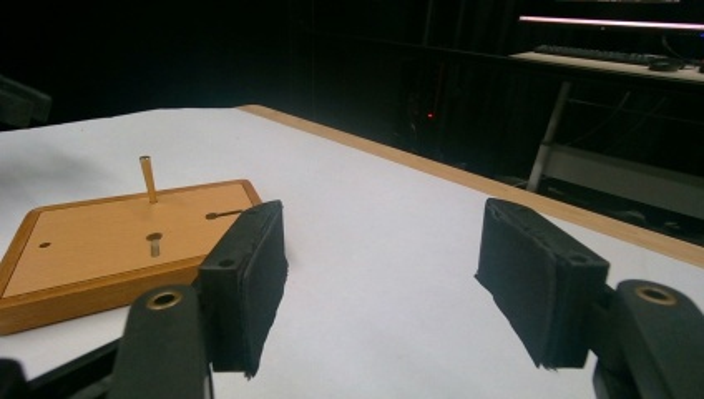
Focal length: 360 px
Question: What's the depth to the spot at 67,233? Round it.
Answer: 0.25 m.

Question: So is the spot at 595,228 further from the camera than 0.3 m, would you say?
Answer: Yes.

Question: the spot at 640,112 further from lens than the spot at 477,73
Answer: No.

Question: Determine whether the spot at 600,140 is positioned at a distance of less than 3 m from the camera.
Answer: Yes.

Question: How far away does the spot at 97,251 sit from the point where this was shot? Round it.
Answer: 0.24 m.

